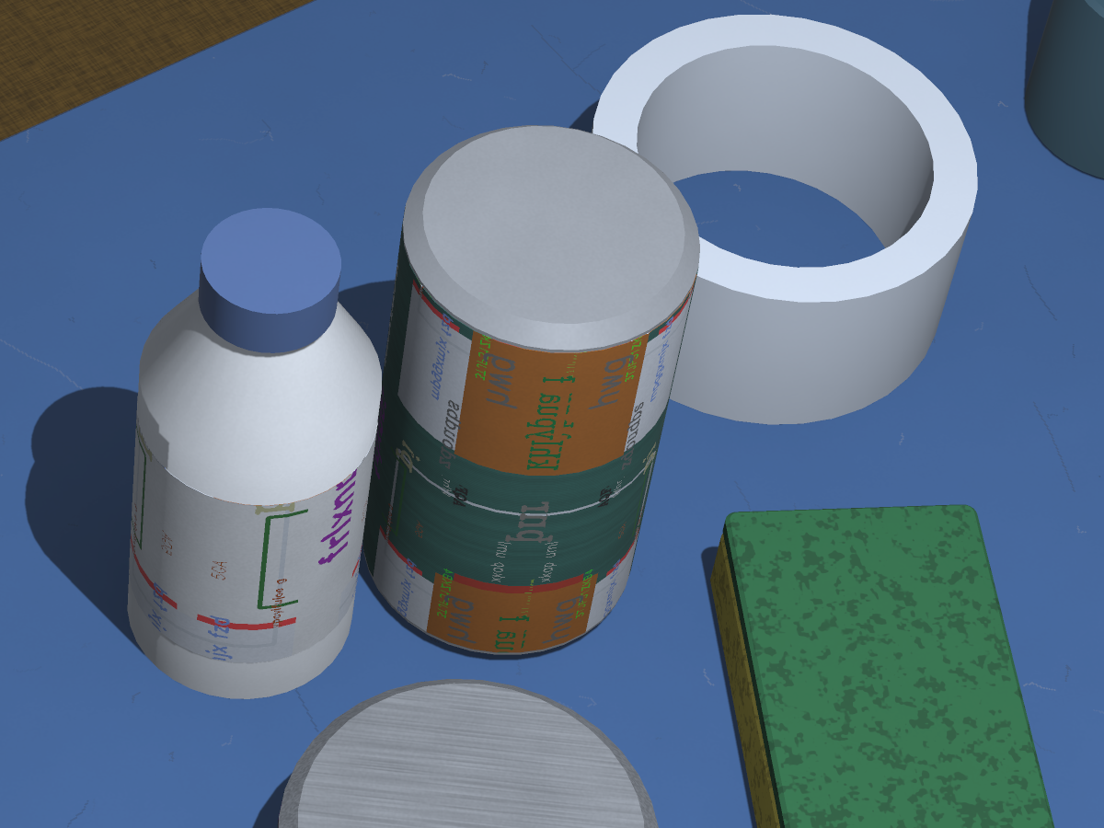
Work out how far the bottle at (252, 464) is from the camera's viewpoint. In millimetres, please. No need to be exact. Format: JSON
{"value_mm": 816}
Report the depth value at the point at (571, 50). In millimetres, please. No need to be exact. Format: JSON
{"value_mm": 1031}
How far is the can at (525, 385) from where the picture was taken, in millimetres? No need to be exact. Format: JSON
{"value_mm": 818}
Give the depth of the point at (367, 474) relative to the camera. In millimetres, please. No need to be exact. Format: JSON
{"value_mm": 848}
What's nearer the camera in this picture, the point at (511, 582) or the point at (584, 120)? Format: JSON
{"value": "point at (511, 582)"}
